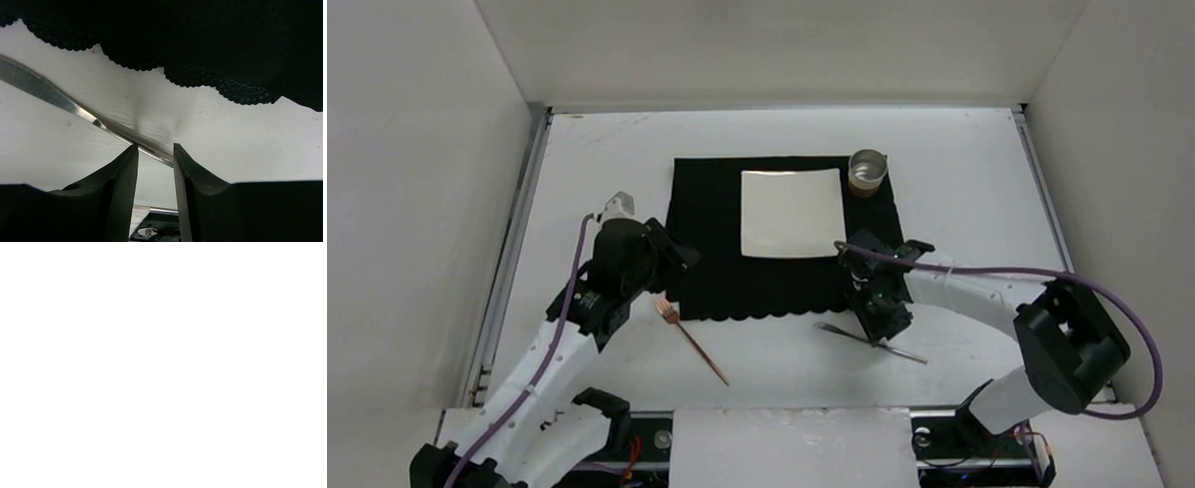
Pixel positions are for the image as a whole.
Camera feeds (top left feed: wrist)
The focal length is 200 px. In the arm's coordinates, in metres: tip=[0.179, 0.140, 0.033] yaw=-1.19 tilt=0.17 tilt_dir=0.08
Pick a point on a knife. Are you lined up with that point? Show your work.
Knife: at (56, 96)
Going straight down, the gripper lands at: (155, 138)
Gap right in the picture ≈ -0.061 m
Gap up in the picture ≈ 0.044 m
Picture right, in the arm's axes = (cos(yaw), sin(yaw)) = (cos(-1.19), sin(-1.19)) = (0.372, -0.928)
Picture up, in the arm's axes = (-sin(yaw), cos(yaw)) = (0.928, 0.372)
Move = gap right · picture right + gap up · picture up = -0.061 · (0.372, -0.928) + 0.044 · (0.928, 0.372) = (0.018, 0.073) m
New position = tip + move = (0.179, 0.140) + (0.018, 0.073) = (0.197, 0.213) m
Distance to move = √(0.018² + 0.073²) = 0.075 m
Lined up (within 0.02 m)? 0.075 ≥ 0.02, so no
